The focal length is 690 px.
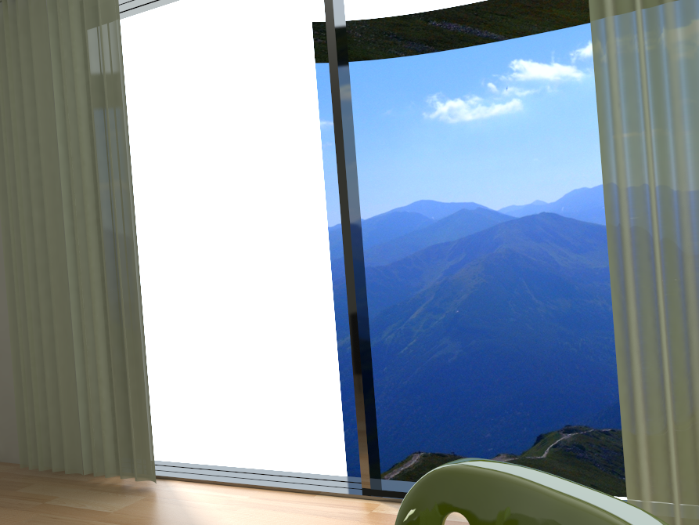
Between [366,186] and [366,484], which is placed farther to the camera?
[366,186]

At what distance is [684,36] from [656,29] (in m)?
0.10

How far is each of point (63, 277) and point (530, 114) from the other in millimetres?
6583

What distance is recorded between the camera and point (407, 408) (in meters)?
9.15

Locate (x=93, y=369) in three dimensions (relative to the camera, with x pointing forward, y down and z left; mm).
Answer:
(3530, 543, 1300)

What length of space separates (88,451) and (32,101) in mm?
1859

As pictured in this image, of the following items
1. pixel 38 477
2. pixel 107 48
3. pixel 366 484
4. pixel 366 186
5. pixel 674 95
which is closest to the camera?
pixel 674 95

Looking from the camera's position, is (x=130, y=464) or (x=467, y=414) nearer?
(x=130, y=464)

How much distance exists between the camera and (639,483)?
2.35 meters

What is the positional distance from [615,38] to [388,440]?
7.54 metres

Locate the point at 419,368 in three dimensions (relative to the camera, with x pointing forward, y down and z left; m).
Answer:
(9.14, 1.40, -0.92)

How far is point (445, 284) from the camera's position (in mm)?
9057

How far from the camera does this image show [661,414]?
2.30 meters

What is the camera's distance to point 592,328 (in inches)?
332

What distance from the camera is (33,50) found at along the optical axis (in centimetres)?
362

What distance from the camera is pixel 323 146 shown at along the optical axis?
29.9ft

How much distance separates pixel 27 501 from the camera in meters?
3.29

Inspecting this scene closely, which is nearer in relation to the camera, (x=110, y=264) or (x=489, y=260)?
(x=110, y=264)

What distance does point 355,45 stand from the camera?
362 inches

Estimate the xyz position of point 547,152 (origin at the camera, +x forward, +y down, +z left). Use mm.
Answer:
(8600, -1363, -2456)

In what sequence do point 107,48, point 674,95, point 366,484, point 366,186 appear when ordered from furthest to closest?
point 366,186 → point 107,48 → point 366,484 → point 674,95

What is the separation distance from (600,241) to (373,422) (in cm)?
614

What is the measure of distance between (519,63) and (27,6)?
6.42 meters
